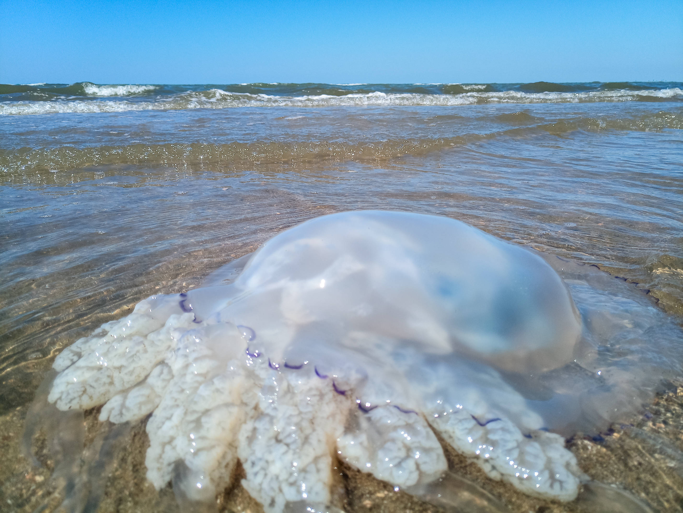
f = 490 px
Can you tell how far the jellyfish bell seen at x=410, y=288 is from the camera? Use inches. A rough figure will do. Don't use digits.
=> Fifteen inches.
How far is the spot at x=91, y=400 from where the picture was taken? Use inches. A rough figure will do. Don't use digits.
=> Fifteen inches.
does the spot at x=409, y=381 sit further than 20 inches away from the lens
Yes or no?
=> No.
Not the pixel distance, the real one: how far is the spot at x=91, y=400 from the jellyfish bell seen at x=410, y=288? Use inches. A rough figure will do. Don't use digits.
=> Ten inches.
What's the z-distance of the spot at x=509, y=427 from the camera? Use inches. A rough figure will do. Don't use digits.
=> Fourteen inches.
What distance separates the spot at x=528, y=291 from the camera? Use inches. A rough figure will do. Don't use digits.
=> Fifteen inches.
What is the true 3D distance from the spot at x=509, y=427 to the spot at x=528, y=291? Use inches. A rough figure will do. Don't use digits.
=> Four inches.
